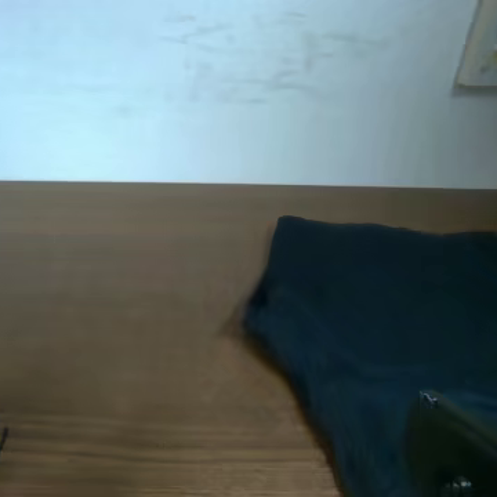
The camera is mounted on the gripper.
### how far is the hand from the navy garment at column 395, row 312 at the finger tips
Report lengths in cm. Round it. Number only.
33

